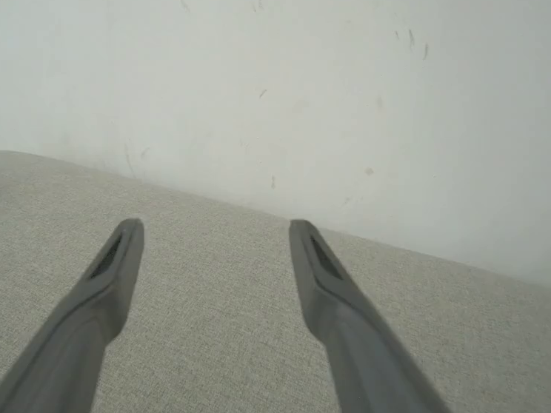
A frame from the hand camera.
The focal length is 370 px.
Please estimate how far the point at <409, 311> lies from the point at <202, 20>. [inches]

16.6 inches

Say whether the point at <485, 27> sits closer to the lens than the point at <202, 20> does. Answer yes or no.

Yes

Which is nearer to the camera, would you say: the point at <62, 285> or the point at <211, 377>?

The point at <211, 377>

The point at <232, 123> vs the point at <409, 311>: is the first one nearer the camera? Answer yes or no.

No

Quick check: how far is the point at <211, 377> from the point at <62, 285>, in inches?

6.0 inches

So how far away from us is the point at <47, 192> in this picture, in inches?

16.9 inches

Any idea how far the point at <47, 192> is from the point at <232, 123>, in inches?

10.6 inches

